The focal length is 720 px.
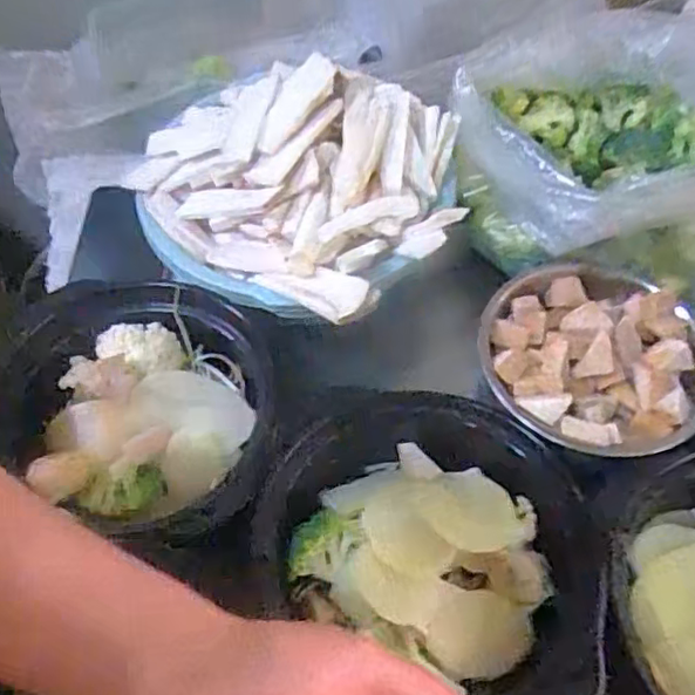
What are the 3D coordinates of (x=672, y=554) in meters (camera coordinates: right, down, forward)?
(0.182, 0.117, 0.408)

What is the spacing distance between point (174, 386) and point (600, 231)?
0.29m

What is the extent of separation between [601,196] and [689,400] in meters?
0.13

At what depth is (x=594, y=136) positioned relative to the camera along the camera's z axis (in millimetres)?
569

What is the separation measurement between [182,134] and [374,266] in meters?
0.17

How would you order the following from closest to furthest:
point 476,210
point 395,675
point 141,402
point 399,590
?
point 395,675
point 399,590
point 141,402
point 476,210

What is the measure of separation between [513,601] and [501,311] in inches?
6.97

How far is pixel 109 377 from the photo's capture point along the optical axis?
452 millimetres

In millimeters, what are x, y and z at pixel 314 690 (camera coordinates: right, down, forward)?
(-12, 121, 248)

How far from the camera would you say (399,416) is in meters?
0.43

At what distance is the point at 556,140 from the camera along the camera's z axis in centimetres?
57.9

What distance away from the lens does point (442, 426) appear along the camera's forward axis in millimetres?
431

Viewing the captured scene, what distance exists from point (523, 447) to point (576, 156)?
0.815 ft

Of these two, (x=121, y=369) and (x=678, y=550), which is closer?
(x=678, y=550)

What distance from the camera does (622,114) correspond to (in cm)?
60.0

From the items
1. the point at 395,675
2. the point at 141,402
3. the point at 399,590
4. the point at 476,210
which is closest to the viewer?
the point at 395,675

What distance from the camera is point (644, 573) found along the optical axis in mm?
405

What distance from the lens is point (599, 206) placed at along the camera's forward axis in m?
0.45

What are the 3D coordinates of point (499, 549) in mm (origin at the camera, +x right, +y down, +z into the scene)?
(83, 111, 394)

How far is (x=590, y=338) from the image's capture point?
17.55 inches

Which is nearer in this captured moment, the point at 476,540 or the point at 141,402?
the point at 476,540

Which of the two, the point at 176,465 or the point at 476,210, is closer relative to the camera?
the point at 176,465

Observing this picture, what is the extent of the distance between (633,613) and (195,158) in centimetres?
40.1
